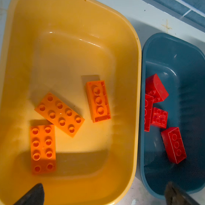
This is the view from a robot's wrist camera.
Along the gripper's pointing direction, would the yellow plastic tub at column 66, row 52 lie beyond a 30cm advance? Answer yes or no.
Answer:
no
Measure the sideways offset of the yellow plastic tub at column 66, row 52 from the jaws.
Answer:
left 6.1cm
